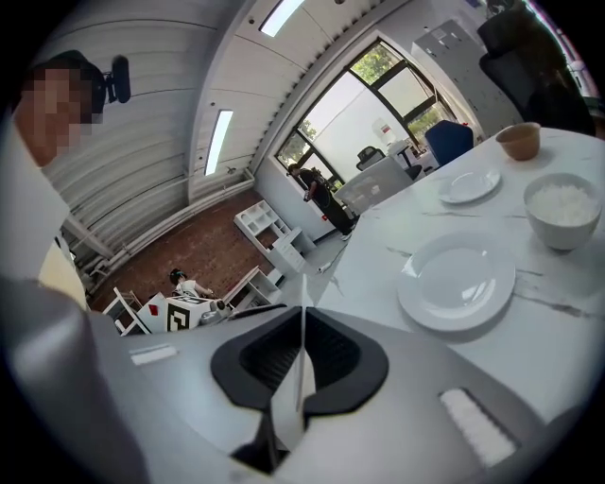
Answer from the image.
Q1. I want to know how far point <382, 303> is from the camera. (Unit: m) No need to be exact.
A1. About 0.19 m.

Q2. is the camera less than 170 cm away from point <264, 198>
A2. No.

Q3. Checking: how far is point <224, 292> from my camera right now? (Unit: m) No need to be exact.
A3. About 2.60 m.

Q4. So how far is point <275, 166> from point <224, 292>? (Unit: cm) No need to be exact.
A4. About 314 cm.

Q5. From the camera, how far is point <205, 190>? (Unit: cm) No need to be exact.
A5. About 289 cm.

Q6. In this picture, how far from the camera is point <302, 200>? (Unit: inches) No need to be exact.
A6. About 139 in.

